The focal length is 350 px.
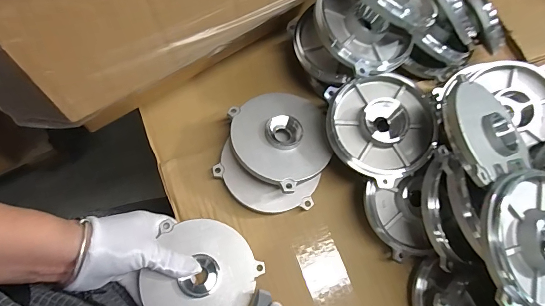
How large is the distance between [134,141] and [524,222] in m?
1.092

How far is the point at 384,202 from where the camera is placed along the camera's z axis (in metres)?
0.371

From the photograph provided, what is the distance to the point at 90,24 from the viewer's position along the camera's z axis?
26.8 cm

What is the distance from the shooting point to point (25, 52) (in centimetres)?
25.5

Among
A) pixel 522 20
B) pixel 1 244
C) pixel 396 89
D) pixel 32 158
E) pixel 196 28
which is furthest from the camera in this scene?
pixel 32 158

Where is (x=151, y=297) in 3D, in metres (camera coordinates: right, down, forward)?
(-0.116, 0.139, 0.338)

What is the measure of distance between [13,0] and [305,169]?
10.66 inches

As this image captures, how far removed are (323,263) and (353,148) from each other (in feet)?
0.443

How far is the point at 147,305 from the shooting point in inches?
13.25

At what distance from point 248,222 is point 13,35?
270 mm

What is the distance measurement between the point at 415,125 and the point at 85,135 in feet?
3.364

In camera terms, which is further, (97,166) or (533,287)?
(97,166)

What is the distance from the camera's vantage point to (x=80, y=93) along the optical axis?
298 millimetres

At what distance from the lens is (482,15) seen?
431 millimetres

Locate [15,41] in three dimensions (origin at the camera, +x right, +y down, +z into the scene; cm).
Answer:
(-18.1, -7.8, 24.7)

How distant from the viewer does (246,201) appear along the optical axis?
38.3 centimetres

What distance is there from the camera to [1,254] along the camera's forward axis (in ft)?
0.891

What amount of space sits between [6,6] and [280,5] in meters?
0.234

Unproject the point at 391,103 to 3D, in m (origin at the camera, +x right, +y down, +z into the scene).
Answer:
(0.122, -0.051, 0.362)

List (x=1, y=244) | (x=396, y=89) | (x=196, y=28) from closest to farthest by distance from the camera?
(x=1, y=244) < (x=196, y=28) < (x=396, y=89)

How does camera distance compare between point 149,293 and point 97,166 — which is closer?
point 149,293

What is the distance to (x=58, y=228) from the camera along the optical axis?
0.295 metres
